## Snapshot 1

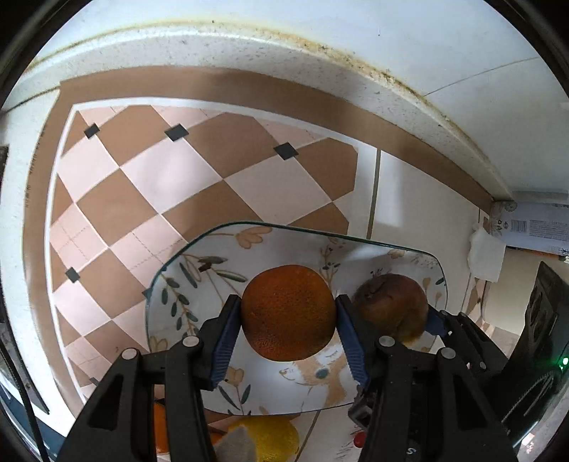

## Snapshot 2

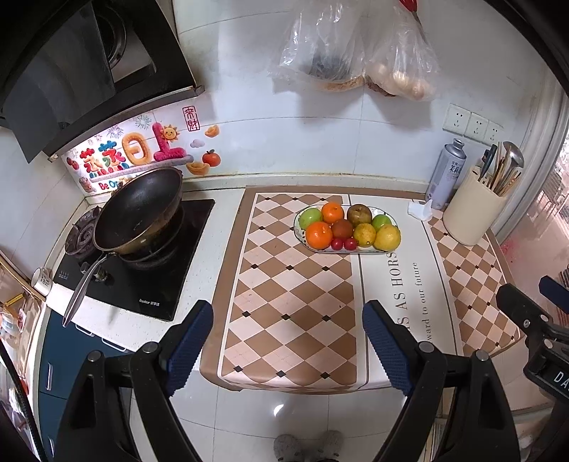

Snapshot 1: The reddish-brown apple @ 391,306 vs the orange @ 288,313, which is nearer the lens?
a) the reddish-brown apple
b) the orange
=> b
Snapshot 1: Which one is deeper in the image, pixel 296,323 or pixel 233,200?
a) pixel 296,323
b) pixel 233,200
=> b
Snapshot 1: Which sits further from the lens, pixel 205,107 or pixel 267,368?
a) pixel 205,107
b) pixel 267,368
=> b
